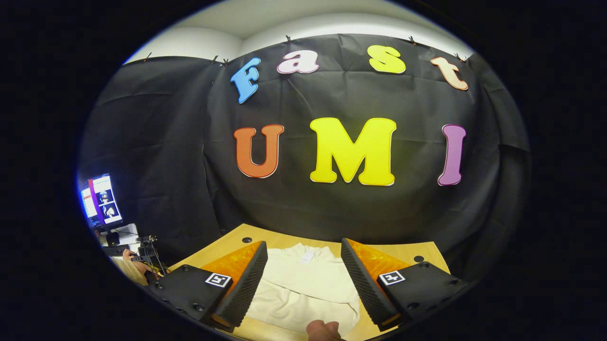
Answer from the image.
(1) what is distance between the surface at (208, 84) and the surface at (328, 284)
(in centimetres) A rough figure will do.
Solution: 139cm.
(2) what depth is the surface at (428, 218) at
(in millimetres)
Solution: 531mm.
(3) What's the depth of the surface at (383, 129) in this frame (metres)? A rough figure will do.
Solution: 0.54m.
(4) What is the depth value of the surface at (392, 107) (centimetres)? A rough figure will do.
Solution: 51cm.
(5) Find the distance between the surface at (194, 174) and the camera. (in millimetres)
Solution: 763mm.
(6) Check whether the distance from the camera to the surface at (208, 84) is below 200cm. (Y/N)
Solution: Y.
